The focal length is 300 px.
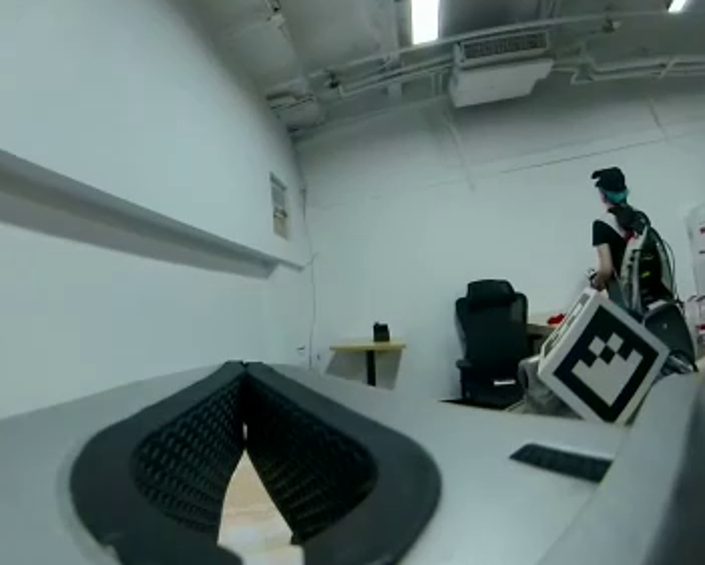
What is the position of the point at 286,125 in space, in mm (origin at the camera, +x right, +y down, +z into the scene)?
(-576, -1524, 2669)

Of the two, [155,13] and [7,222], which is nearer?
[7,222]

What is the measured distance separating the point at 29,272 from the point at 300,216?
92.95 inches

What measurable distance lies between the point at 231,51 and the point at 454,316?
2772 millimetres

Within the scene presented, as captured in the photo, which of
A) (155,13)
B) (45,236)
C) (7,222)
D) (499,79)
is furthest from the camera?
(499,79)

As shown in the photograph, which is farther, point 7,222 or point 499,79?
point 499,79

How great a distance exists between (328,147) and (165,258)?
7.304 feet

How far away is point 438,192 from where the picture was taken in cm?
278.6

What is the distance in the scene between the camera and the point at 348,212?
2.884 m

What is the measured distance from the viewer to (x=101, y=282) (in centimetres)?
84.3

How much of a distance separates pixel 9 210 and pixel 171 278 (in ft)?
2.577

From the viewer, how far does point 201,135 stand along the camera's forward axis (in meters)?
1.283

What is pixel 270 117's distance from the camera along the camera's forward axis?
90.51 inches

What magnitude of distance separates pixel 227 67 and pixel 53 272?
1.758 metres

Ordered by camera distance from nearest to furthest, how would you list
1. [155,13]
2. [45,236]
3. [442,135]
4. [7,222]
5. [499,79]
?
1. [7,222]
2. [45,236]
3. [155,13]
4. [499,79]
5. [442,135]

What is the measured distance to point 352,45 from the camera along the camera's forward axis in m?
2.090

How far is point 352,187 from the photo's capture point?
2885mm

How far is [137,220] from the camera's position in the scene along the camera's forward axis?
1013mm

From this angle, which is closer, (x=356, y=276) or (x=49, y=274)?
(x=49, y=274)

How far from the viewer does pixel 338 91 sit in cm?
240.2

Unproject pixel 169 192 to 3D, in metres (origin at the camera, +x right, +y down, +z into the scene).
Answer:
(-0.725, -0.354, 1.031)

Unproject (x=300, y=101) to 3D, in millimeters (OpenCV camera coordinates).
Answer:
(-378, -1590, 2376)

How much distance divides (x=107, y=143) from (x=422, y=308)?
259.9cm
